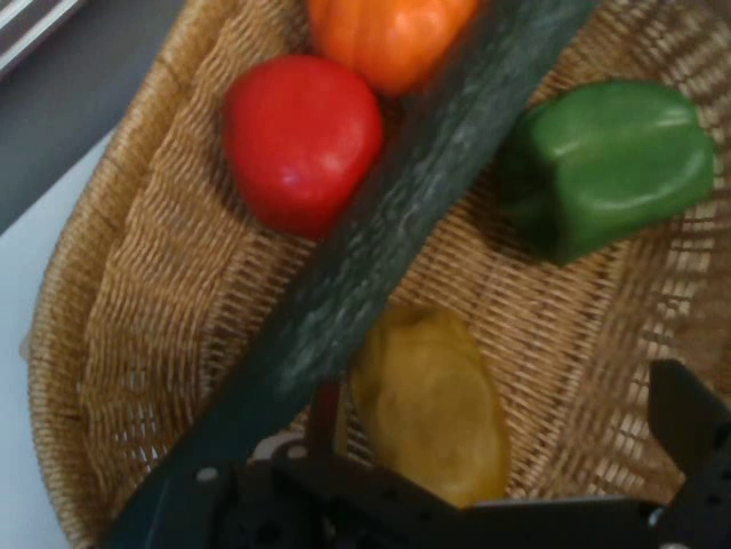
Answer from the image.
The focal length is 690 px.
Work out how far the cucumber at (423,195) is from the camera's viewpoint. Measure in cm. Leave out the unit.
26.8
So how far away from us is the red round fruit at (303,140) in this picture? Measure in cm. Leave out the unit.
28.3
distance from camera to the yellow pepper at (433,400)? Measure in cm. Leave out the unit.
26.8
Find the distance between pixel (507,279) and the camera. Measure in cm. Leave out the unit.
33.2
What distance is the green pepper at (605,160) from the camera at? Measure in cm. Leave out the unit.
28.0
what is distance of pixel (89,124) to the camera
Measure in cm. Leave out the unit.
35.7
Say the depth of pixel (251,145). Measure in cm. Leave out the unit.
28.6
